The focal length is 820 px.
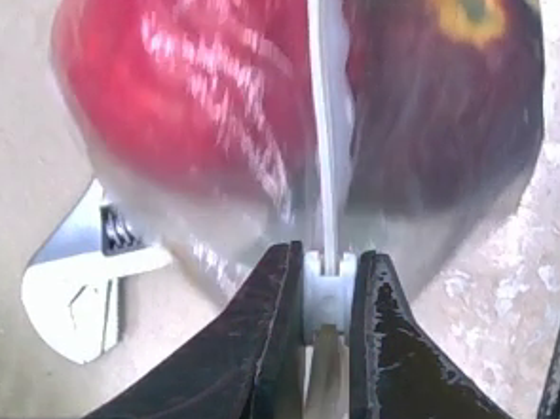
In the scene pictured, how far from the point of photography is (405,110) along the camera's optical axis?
0.18 metres

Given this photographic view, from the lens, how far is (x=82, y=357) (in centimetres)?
35.8

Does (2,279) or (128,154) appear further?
(2,279)

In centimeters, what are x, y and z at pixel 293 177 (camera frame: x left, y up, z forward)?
(-0.3, 0.6, 16.0)

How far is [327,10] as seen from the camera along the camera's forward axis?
0.16 metres

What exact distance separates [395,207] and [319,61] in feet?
0.13

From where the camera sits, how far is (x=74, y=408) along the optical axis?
1.212 ft

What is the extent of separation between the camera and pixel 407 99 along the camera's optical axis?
17.6 cm

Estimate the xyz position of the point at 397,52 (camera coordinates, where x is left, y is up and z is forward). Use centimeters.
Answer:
(-2.6, 3.4, 17.4)

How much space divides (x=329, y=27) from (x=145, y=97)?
0.133 feet

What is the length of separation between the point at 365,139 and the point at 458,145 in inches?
1.18

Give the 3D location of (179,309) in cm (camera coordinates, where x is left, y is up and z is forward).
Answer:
(4.2, -4.3, 37.0)

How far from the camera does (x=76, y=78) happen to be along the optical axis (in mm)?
180

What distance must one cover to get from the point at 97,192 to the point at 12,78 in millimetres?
63

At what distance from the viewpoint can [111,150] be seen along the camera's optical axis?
181mm

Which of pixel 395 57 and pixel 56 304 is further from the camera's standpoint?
pixel 56 304

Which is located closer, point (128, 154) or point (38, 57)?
point (128, 154)

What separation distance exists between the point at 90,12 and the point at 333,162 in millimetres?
63

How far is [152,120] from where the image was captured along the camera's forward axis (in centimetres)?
17.0

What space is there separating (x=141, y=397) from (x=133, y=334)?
0.954 feet

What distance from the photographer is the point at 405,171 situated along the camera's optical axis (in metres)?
0.18
